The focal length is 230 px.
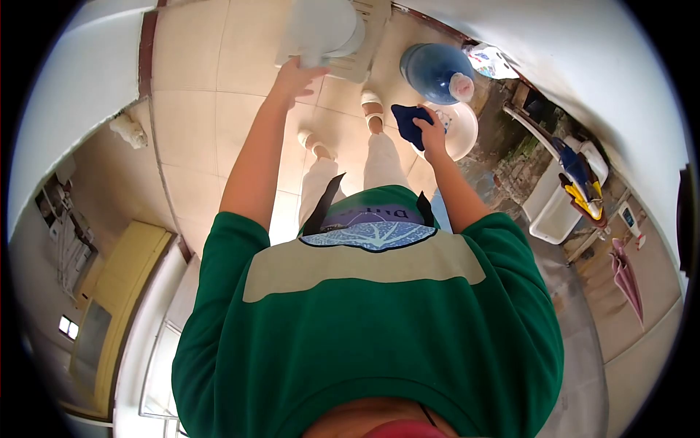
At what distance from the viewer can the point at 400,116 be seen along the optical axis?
50.0 centimetres

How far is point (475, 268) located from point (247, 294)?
0.232m

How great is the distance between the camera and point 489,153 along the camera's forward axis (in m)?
1.076

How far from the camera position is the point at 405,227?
246mm

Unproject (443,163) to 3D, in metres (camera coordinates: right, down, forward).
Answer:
(0.179, -0.112, 0.404)

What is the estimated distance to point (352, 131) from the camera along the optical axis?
1.067 meters

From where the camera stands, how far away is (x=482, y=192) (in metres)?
1.295

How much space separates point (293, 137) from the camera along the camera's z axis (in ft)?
3.904

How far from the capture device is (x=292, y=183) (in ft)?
4.252

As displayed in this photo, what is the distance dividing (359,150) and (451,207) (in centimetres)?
80.3

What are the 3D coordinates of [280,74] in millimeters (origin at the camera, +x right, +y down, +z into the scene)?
(-118, -242, 302)

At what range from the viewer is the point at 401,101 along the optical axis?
36.59 inches

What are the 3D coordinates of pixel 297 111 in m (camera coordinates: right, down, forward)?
(-0.294, -0.592, 1.091)

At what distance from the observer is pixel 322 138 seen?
1140 mm

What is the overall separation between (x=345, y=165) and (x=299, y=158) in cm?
29.7

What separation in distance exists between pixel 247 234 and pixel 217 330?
0.412 ft

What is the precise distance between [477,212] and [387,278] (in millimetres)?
273
